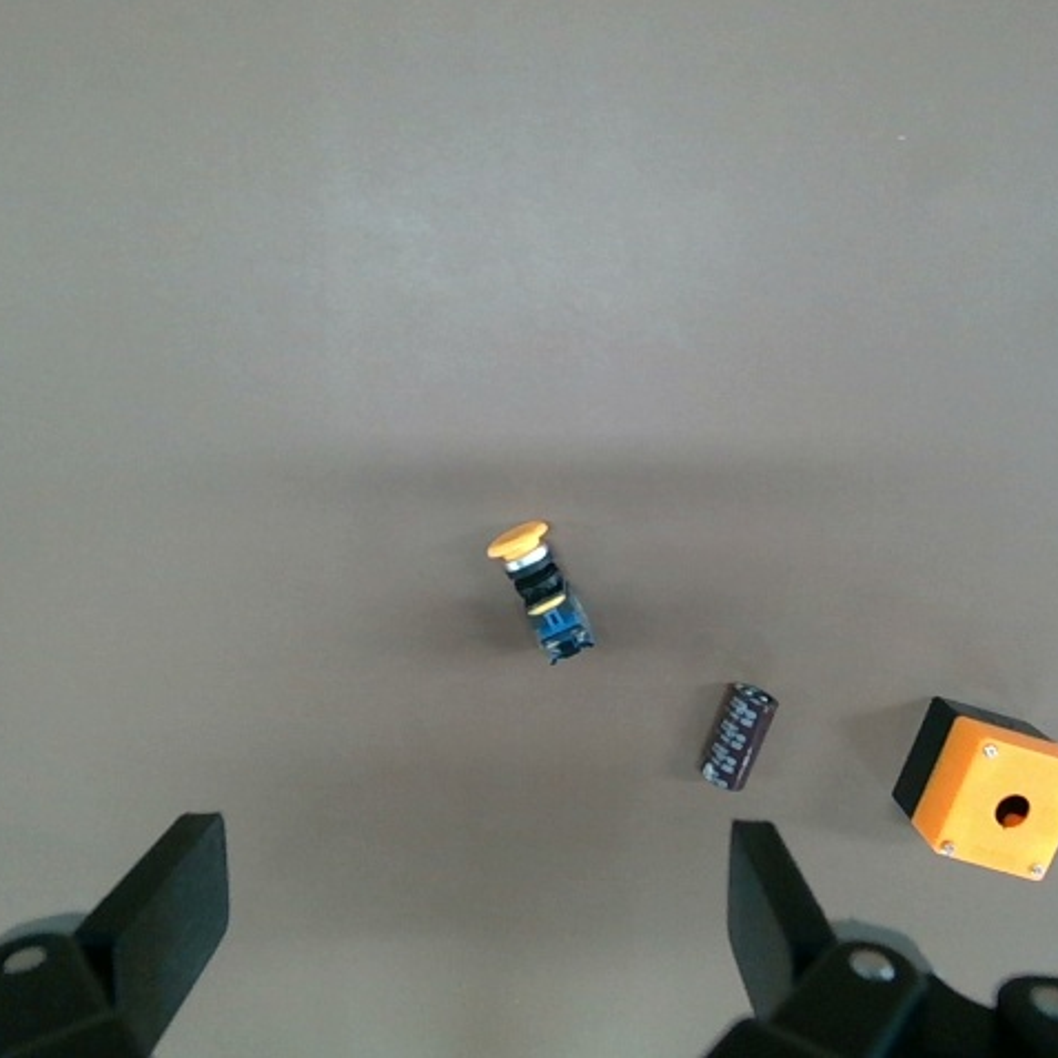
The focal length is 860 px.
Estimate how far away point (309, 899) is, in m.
0.57
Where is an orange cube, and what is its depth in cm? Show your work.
Location: (990, 792)
Opposite edges: (956, 860), (1020, 721)
Size in the image = sqrt((1020 - 956)**2 + (860 - 721)**2) = 153 px
Real size ~ 9.4 cm
Depth = focal length * real size / size in the image = 860 * 9.4 / 153 = 52.8 cm
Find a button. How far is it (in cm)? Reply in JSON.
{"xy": [542, 593], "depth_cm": 50.0}
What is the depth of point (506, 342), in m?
0.50
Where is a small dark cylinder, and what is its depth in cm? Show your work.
Location: (737, 735)
Opposite edges: (716, 786), (756, 685)
Size in the image = sqrt((756 - 716)**2 + (786 - 685)**2) = 109 px
Real size ~ 6.8 cm
Depth = focal length * real size / size in the image = 860 * 6.8 / 109 = 53.7 cm
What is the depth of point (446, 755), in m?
0.55
